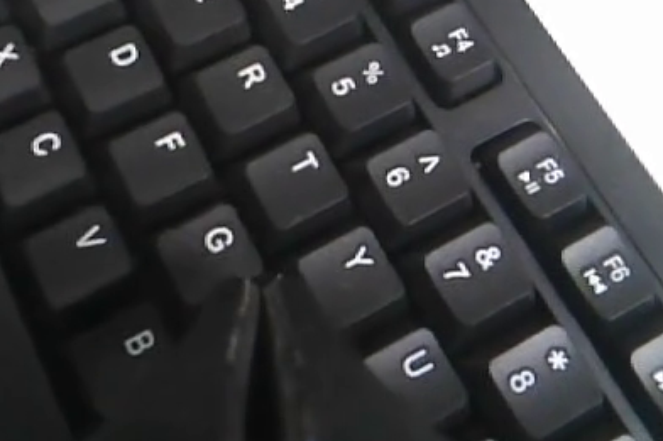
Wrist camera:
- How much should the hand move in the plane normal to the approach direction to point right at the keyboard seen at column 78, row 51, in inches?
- 1.2 inches left and 1.5 inches up
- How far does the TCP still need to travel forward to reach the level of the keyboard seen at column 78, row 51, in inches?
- 1.8 inches
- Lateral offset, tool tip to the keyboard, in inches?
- 1.2 inches left
